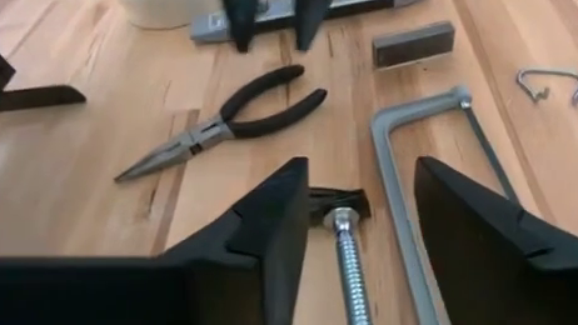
**image from the wrist: is it up or down to get on the clamp at <349, 254>**
down

**would 4 cm of forward travel leave the gripper short of the clamp at <349, 254>**
yep

